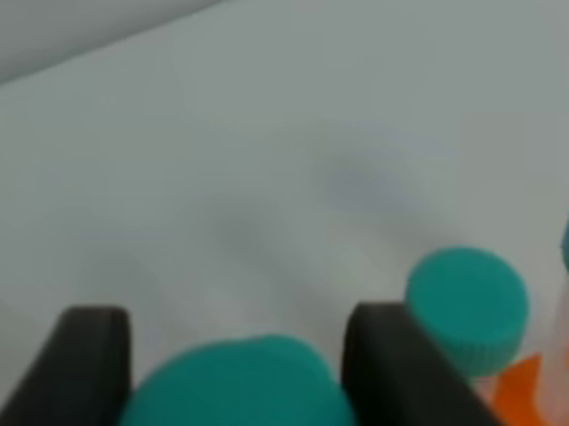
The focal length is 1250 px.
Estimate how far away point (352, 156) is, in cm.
42.2
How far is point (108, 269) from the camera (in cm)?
38.9
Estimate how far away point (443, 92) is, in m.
0.443
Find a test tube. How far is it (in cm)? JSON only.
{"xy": [468, 300], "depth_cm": 21.7}
